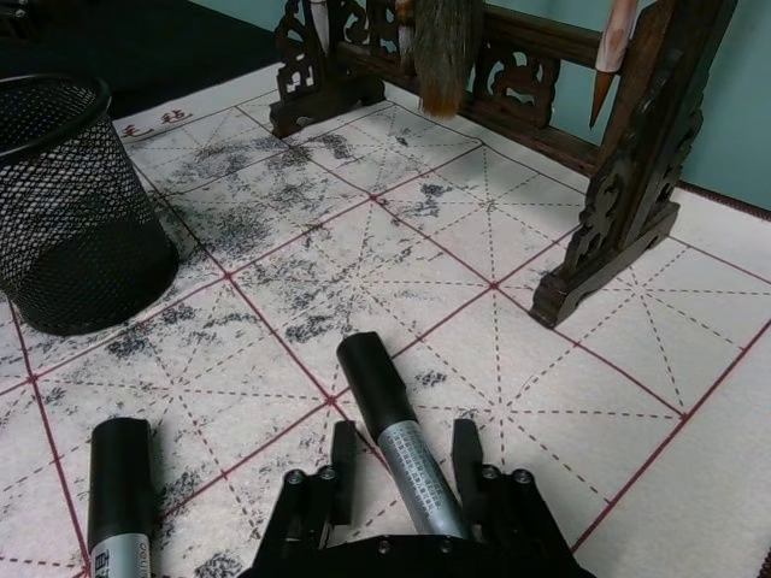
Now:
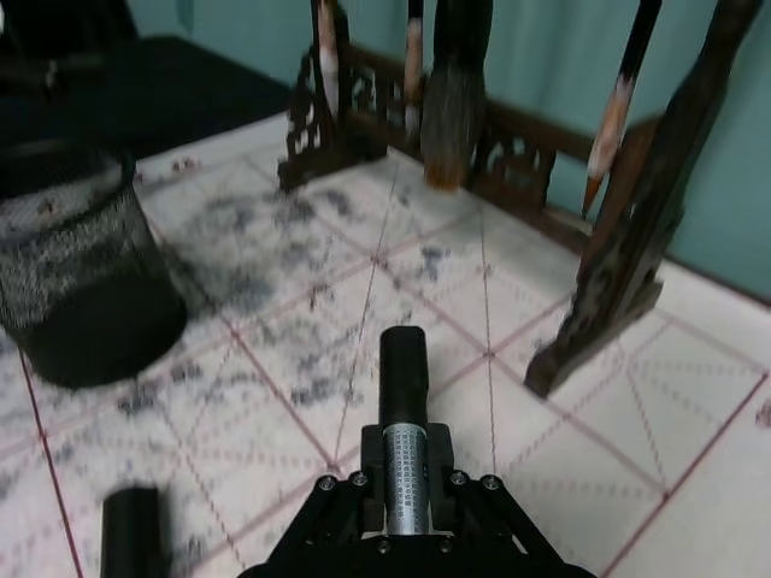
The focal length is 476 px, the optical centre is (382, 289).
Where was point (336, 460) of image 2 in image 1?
[334, 396]
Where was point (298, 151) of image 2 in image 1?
[290, 90]
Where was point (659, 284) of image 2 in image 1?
[675, 207]
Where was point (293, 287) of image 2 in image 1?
[287, 228]
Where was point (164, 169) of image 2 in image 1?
[154, 121]
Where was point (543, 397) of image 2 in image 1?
[552, 326]
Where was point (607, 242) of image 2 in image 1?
[618, 146]
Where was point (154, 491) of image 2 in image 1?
[144, 426]
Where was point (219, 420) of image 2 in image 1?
[212, 359]
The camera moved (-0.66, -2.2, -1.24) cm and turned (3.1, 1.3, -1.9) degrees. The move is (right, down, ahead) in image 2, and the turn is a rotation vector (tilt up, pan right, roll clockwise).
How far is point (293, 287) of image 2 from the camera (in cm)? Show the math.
Match in image 1: (287, 228)
Lens distortion: small
Corrected for the turn = (287, 228) rotated by (-3.1, -1.3, 1.9) degrees = (278, 251)
Disparity in y = 251 - 287 = -36 px
Pixels from centre = 251 - 289 = -38 px
Depth = (focal length × move down - pixels from centre × move ahead) / disparity = (476 × (-2.2) - (-38) × (-1.24)) / (-36) = (-1047.2 - 47.12) / (-36) = -1094.32 / (-36) = 30.4 cm
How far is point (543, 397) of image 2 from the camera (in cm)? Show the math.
Match in image 1: (552, 326)
Lens distortion: small
Corrected for the turn = (552, 326) rotated by (-3.1, -1.3, 1.9) degrees = (539, 357)
Disparity in y = 357 - 397 = -40 px
Pixels from centre = 357 - 289 = 68 px
Depth = (focal length × move down - pixels from centre × move ahead) / disparity = (476 × (-2.2) - 68 × (-1.24)) / (-40) = (-1047.2 - (-84.32)) / (-40) = -962.88 / (-40) = 24.1 cm
